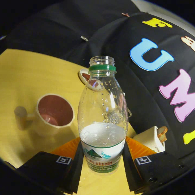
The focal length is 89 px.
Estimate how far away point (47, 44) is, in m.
0.537
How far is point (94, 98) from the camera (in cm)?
9.1
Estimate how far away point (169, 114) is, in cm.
47.9
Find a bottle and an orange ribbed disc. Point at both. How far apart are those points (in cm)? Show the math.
Bottle: at (102, 118), depth ≈ 8.9 cm
Orange ribbed disc: at (68, 147), depth ≈ 9.7 cm
Gap in the image plane ≈ 7.0 cm
Depth gap = 9.7 - 8.9 = 0.8 cm
Total distance = √(gap in the image plane² + depth gap²) = √(7.0² + 0.8²) = 7.0 cm
